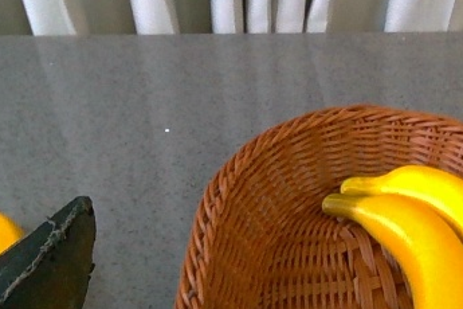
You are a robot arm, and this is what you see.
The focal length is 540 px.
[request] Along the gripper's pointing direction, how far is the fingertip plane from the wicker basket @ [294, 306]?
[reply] 146mm.
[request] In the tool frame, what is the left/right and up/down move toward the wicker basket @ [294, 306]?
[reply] Right: 5mm, down: 212mm.
